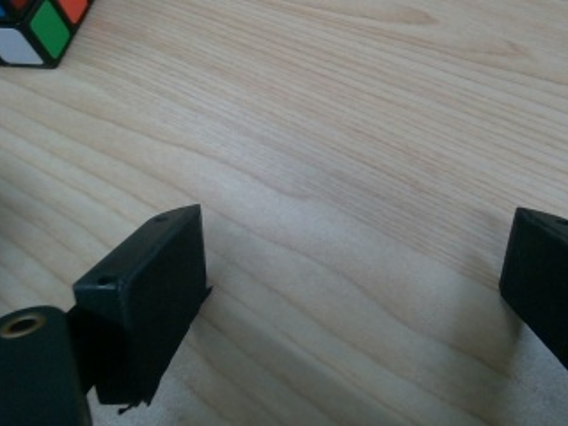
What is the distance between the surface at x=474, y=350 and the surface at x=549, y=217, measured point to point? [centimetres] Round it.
4
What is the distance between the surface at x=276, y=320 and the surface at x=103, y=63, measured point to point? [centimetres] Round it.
12
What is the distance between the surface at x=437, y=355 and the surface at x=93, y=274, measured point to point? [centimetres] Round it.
8
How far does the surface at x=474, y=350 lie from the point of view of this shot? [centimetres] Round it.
9
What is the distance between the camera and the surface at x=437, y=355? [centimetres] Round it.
9
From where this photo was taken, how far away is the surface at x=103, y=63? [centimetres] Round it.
15
